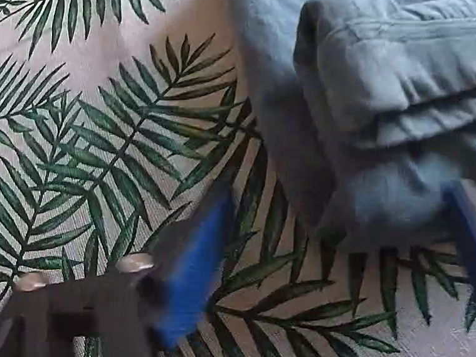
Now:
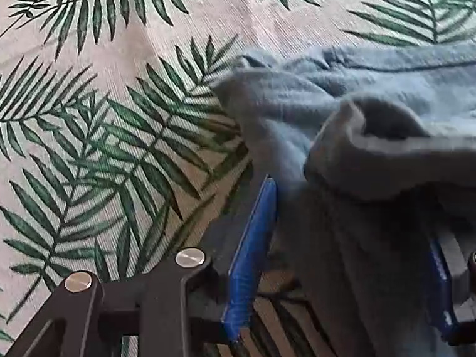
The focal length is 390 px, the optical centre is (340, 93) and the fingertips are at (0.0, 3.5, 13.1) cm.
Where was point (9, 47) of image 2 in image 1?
out of view
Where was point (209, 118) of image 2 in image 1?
[182, 122]
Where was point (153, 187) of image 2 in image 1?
[123, 195]
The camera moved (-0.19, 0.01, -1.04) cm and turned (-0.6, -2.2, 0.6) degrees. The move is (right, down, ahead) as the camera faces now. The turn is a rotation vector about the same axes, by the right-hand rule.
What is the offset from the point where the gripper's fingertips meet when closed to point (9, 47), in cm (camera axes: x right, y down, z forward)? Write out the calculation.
In image 1: out of view, so can't triangulate
Depth by eye ~ 19.4 cm
Right of the camera ~ -22.7 cm
Down from the camera ~ -3.1 cm
From the fingertips = (right, down, depth) - fingertips = (-22.7, -3.1, 19.4) - (0.0, 3.5, 13.1) = (-22.7, -6.6, 6.3) cm
Would the fingertips close on that exact spot? no
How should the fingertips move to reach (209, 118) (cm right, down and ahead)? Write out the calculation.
In image 1: (182, 122)
Lens distortion: too large to triangulate
Depth by eye ~ 16.8 cm
Right of the camera ~ -5.9 cm
Down from the camera ~ 1.1 cm
From the fingertips = (right, down, depth) - fingertips = (-5.9, 1.1, 16.8) - (0.0, 3.5, 13.1) = (-5.9, -2.4, 3.7) cm
Would the fingertips close on that exact spot? no
